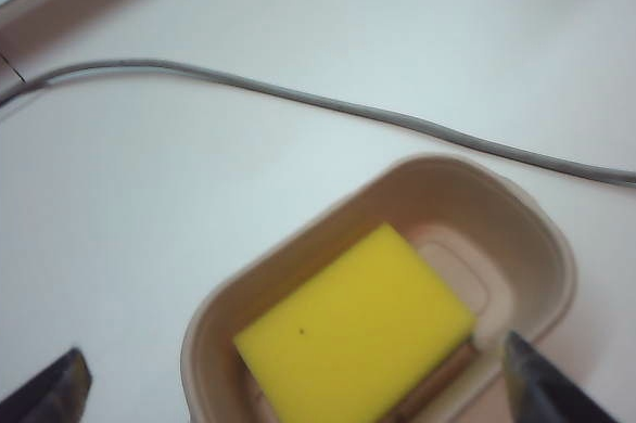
Q1. how much further forward from the fingertips to the box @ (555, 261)
A1. Approximately 6.0 cm

Q2. how much further forward from the fingertips to the cleaning sponge
A2. Approximately 2.5 cm

Q3. In the camera on the hand, the box is how much up or down from the gripper center line?
A3. 1.0 cm up

Q4. How big is the sideways gap from the hand to the cleaning sponge, and which way?
A4. 2.5 cm right

Q5. Find the left/right offset of the box relative to the tips of the gripper.
A5. 13.1 cm right

